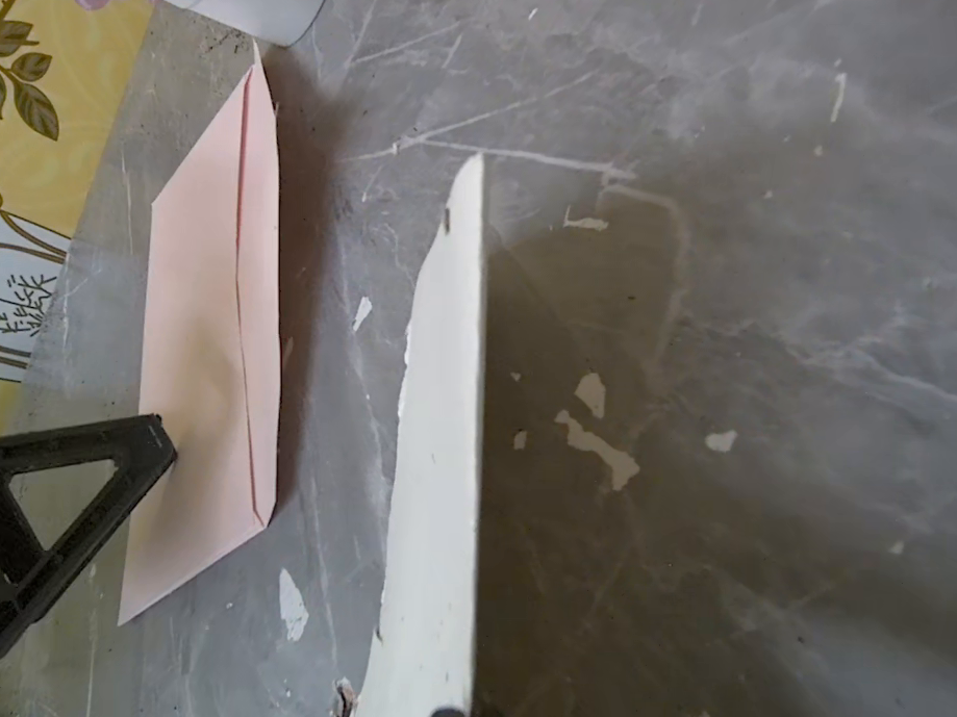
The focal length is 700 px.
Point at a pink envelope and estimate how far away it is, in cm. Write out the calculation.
Location: (211, 375)
Opposite edges: (196, 573), (234, 92)
Size in pixels = √((234 - 196)² + (573 - 92)²) = 482 px
Real size ≈ 21.0 cm
Distance from the camera = focal length × real size / size in pixels = 700 × 21.0 / 482 = 30.5 cm
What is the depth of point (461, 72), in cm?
21.8
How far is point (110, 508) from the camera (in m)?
0.230
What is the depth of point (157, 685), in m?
0.256
